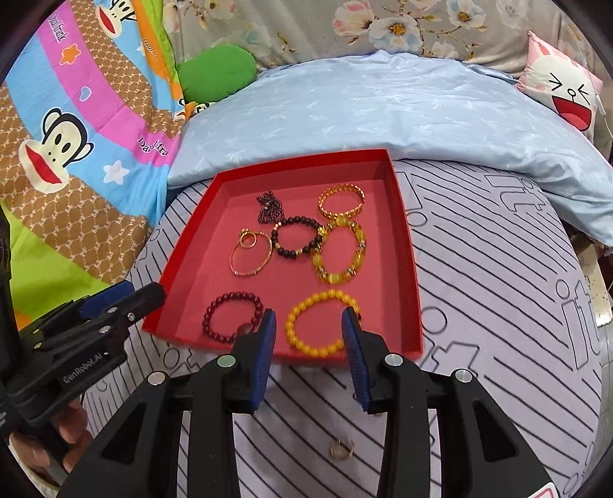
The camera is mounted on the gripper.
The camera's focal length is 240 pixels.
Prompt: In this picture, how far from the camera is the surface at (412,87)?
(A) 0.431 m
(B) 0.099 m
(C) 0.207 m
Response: A

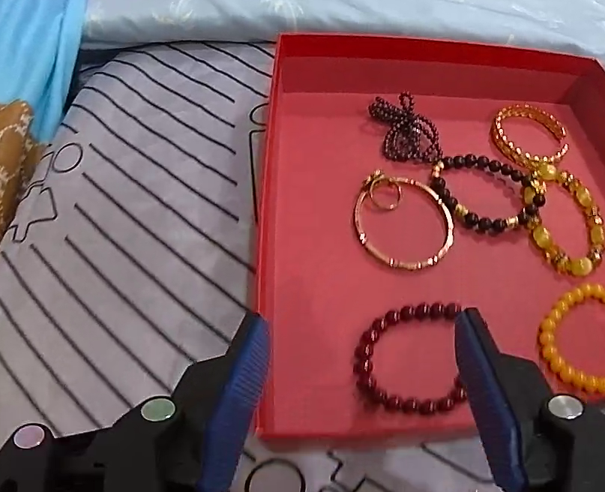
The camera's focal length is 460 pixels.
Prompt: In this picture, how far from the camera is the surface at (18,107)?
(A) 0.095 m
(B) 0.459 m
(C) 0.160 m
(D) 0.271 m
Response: D

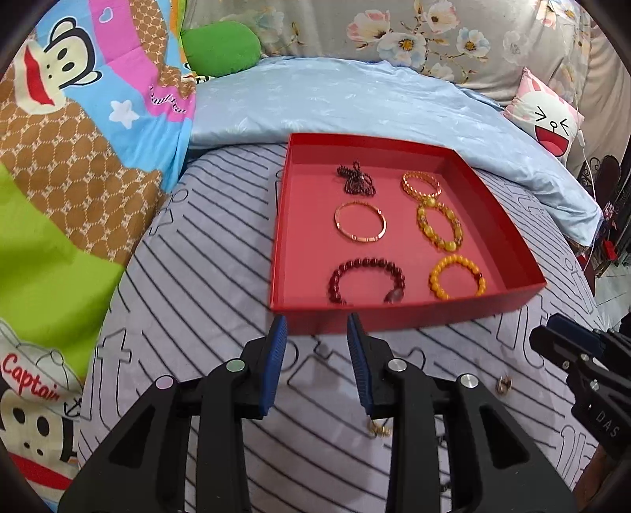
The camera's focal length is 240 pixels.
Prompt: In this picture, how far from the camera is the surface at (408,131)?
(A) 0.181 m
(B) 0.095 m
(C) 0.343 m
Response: C

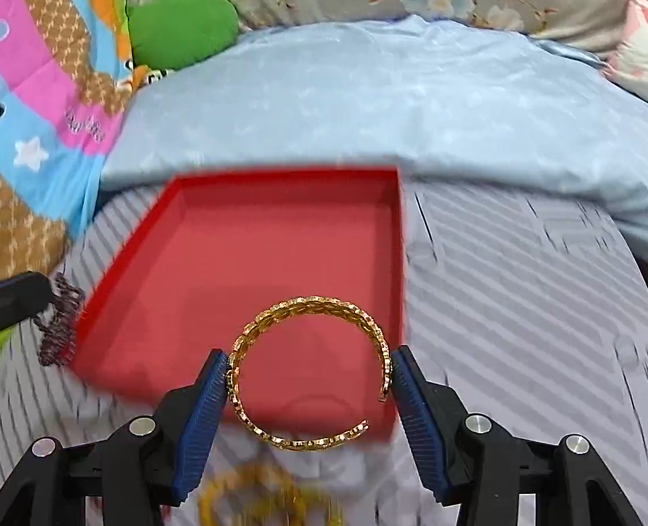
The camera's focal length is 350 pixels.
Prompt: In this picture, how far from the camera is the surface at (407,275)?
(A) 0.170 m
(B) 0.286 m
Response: B

